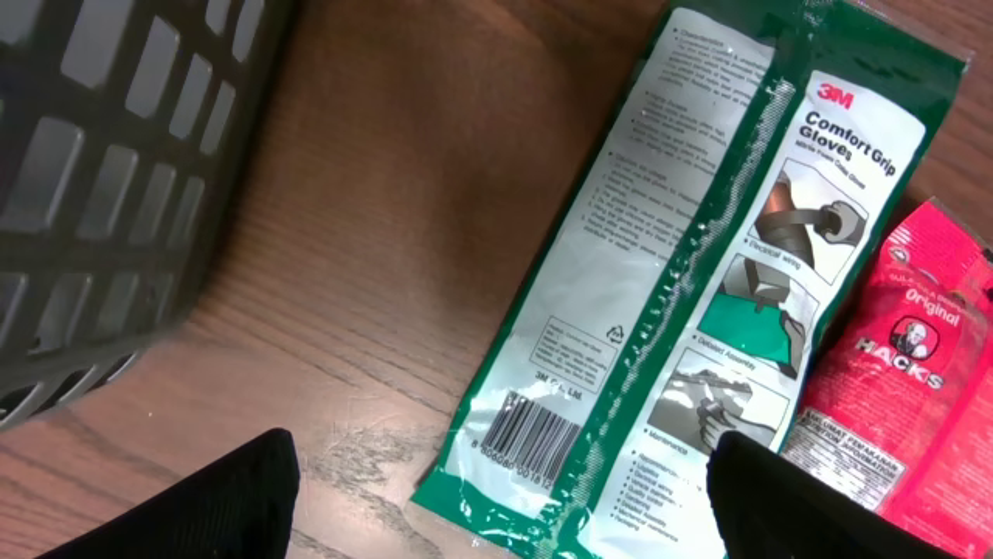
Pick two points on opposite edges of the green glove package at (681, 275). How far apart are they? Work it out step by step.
True size ≈ 12.8 cm
Edge pixels: (562, 213), (815, 345)
Apparent size = sqrt((815 - 562)^2 + (345 - 213)^2) = 285 px
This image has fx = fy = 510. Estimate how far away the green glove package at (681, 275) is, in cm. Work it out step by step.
Depth = focal length * true size / apparent size = 510 * 12.8 / 285 = 22.9 cm
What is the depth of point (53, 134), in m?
0.12
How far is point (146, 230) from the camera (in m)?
0.17
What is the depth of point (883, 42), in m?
0.23
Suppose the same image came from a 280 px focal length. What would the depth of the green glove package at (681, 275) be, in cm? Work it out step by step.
Depth = focal length * true size / apparent size = 280 * 12.8 / 285 = 12.6 cm
